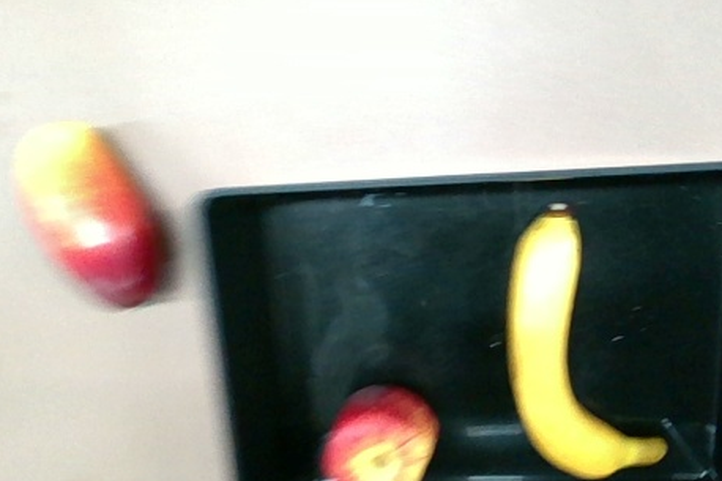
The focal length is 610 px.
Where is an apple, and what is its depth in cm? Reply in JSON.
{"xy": [385, 429], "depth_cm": 37.4}
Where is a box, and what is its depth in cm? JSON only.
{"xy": [350, 284], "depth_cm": 41.5}
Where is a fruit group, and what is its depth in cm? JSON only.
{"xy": [89, 212], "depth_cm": 36.2}
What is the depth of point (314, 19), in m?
0.37
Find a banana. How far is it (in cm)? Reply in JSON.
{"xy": [568, 434], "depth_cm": 39.4}
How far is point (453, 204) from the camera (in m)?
0.40
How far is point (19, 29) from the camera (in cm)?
38.6
